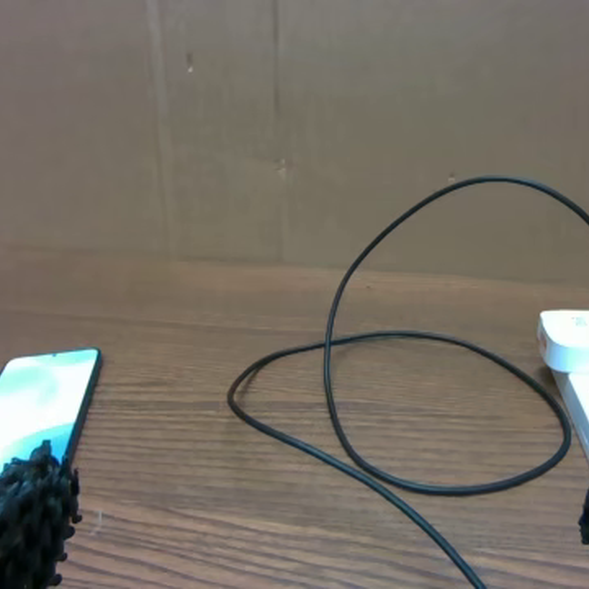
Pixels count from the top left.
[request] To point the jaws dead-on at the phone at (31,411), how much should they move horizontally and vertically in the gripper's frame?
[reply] 228 millimetres to the left / 165 millimetres down
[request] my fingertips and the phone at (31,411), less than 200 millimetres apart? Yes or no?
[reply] No
